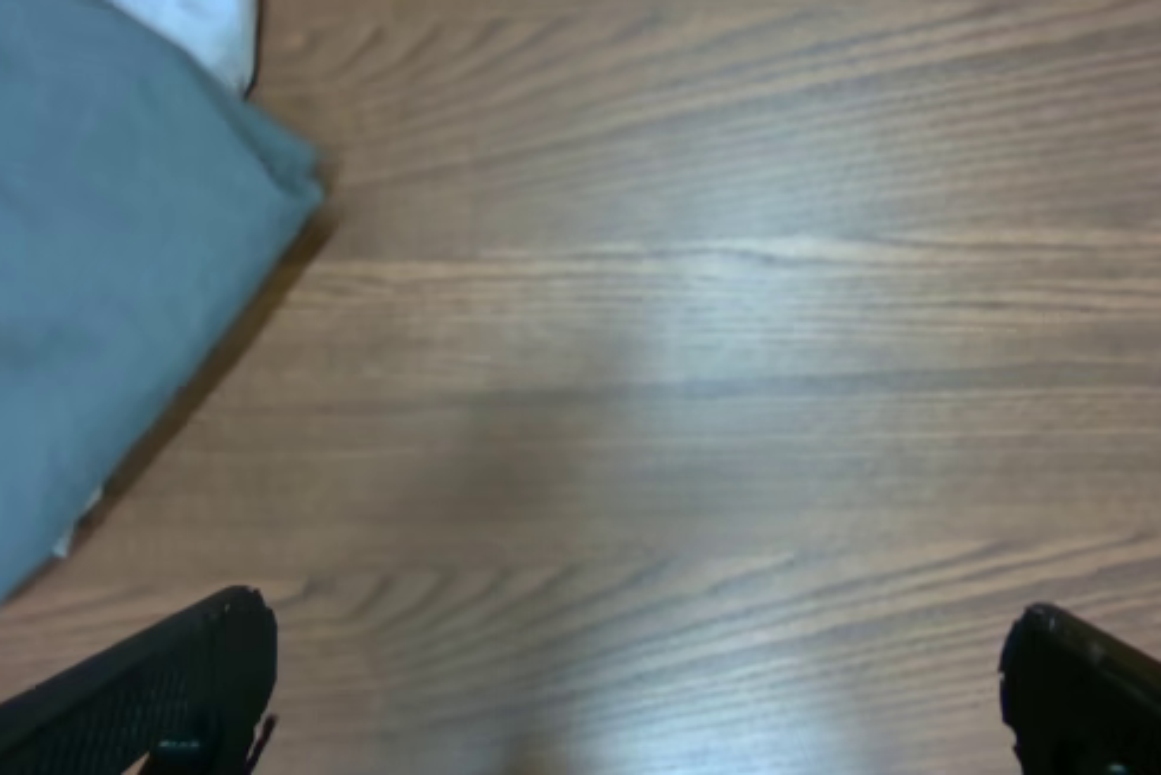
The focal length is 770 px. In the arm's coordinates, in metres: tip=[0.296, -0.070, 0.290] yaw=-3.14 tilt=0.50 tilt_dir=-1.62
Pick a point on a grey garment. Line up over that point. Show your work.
Grey garment: pixel (50, 264)
Where the gripper would land: (623, 448)
Gap right in the image: about -0.251 m
Gap up in the image: about 0.081 m
Image right, in the arm's axes = (cos(yaw), sin(yaw)) = (cos(-3.14), sin(-3.14)) = (-1.000, -0.002)
Image up, in the arm's axes = (-sin(yaw), cos(yaw)) = (0.002, -1.000)
Move = gap right * image right + gap up * image up = -0.251 * (-1.000, -0.002) + 0.081 * (0.002, -1.000) = (0.251, -0.080) m
Target = tip + move = (0.296, -0.070) + (0.251, -0.080) = (0.547, -0.150) m
Distance to move = sqrt(0.251^2 + (-0.080)^2) = 0.263 m
Already lined up (within 0.02 m)? 0.263 >= 0.02, so no
